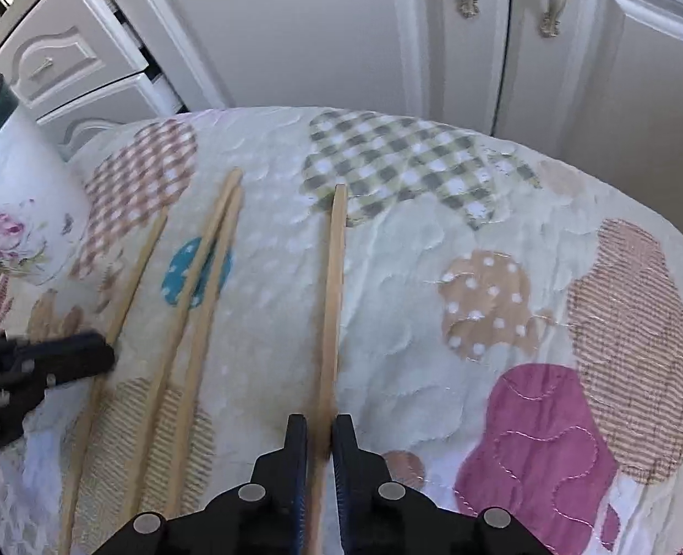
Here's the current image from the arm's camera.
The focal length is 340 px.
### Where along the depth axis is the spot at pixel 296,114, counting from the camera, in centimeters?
I'd say 20.4 centimetres.

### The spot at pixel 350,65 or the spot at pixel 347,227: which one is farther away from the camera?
The spot at pixel 350,65, I'd say.

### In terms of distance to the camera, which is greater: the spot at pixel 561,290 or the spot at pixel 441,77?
Farther: the spot at pixel 441,77

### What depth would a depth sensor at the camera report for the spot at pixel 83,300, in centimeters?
I'd say 17.0 centimetres.

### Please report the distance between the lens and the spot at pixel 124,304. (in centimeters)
It's roughly 16.2 centimetres from the lens.

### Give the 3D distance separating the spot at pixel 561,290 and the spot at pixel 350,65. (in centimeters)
Somewhere around 32.6 centimetres.

